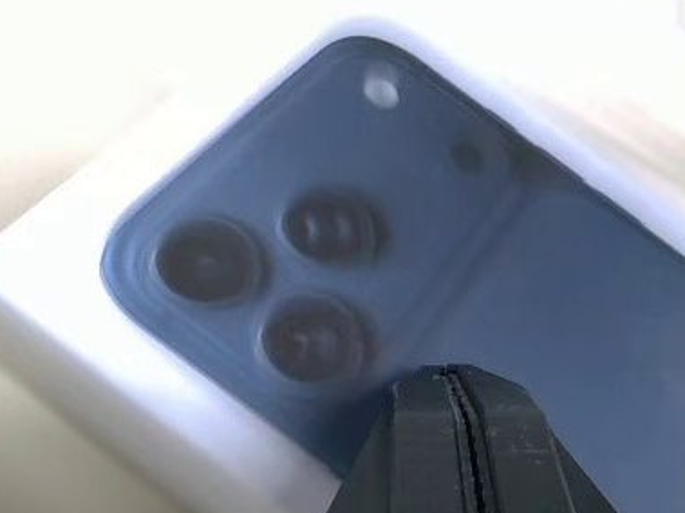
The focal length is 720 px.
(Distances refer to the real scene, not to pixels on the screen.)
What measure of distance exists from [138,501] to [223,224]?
0.044 meters

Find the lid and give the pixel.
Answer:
(563,304)

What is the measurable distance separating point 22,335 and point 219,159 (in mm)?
39

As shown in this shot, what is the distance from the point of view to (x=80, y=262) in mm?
102

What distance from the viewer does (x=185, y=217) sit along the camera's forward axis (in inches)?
4.24

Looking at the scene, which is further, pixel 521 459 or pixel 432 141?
pixel 432 141

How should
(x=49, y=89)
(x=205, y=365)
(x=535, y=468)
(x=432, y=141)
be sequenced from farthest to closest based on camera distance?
(x=49, y=89) → (x=432, y=141) → (x=205, y=365) → (x=535, y=468)

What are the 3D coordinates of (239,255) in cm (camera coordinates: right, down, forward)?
(-1.5, 0.0, 10.7)

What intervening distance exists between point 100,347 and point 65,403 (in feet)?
0.056

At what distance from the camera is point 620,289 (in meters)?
0.123

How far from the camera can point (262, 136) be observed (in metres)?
0.119

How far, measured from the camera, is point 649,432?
10.7cm

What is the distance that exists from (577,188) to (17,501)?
10.8cm

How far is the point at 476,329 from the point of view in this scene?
11.1cm

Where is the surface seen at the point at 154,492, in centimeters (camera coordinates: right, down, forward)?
(-2.9, 3.6, 10.7)

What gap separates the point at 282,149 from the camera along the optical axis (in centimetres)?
11.9

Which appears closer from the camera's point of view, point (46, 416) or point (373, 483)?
point (373, 483)

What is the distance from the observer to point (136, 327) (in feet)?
0.321
